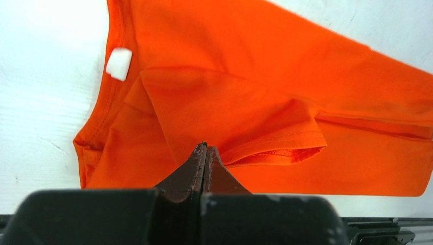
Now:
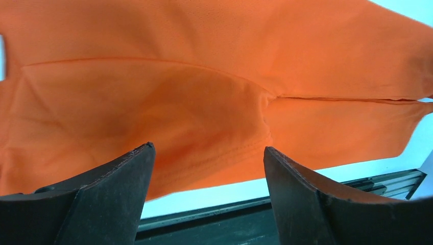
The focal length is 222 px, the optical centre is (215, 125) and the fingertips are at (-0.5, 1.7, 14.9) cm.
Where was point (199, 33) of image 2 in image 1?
[254, 60]
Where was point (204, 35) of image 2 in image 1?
[257, 62]
